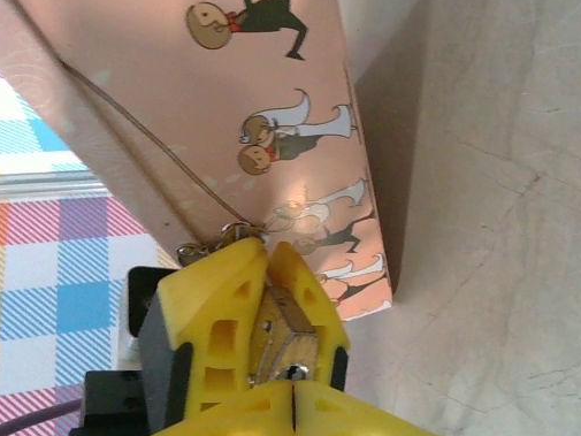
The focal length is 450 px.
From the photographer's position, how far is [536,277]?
0.164m

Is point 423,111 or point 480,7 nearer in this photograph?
point 480,7

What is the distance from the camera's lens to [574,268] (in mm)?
148

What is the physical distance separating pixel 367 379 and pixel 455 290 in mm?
137

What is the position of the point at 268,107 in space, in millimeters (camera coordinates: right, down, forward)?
(-6, -30, 126)

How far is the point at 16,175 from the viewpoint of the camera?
2.743ft

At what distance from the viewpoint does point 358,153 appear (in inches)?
5.77

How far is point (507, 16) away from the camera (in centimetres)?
17.0

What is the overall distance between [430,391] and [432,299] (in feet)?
0.168

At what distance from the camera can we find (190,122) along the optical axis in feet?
0.414

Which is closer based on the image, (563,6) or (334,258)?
(563,6)

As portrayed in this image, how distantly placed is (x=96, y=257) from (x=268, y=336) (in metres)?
0.777

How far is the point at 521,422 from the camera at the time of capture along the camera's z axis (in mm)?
175

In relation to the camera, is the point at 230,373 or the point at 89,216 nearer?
the point at 230,373

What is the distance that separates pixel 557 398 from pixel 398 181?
5.37 inches

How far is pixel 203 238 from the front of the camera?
0.159 meters

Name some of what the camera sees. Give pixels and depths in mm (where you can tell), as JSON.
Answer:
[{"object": "thin cord", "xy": [142, 130]}, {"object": "brass padlock", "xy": [289, 331], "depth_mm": 128}, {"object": "key", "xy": [293, 372], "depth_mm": 130}]

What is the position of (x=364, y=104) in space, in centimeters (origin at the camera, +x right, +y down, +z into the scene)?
(4.8, -7.3, 29.6)
